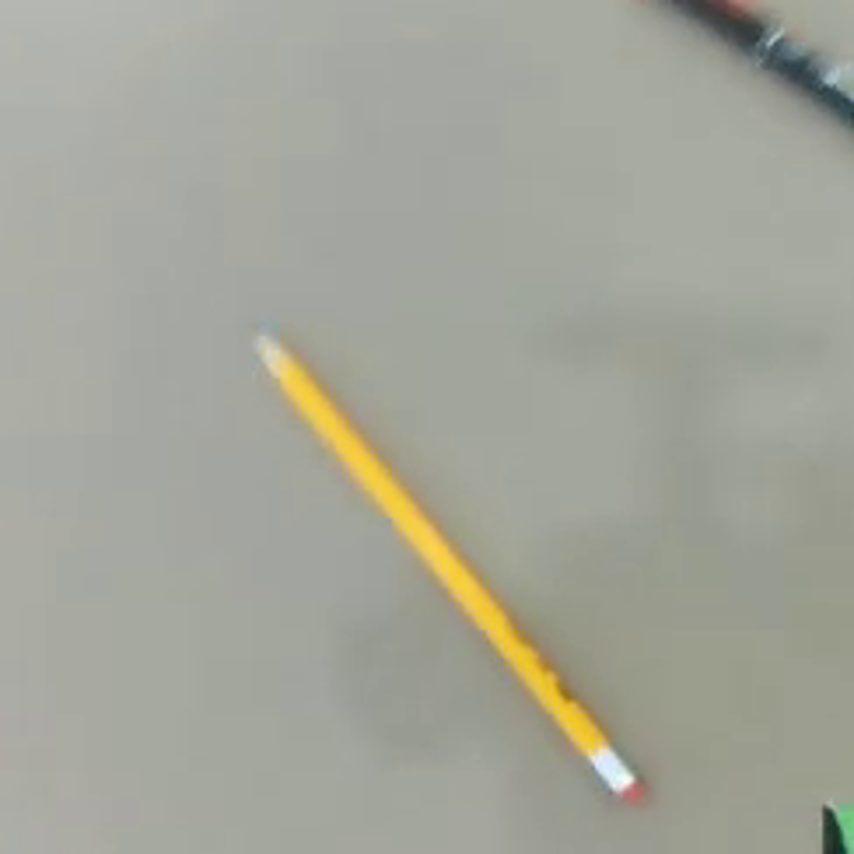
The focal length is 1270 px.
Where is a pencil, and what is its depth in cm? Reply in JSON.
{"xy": [295, 383], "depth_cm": 39.2}
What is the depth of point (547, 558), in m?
0.380
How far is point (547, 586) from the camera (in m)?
0.381
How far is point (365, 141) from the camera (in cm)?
38.6
